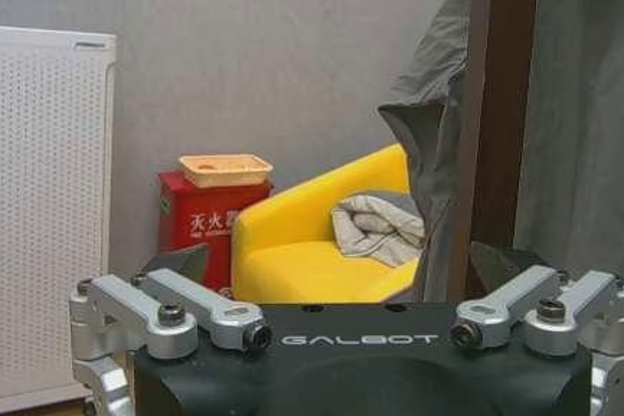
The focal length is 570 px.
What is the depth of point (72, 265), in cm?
157.2
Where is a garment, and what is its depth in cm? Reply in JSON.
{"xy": [378, 225], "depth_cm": 191.5}
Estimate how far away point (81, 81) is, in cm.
151.4
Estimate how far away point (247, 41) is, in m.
2.026
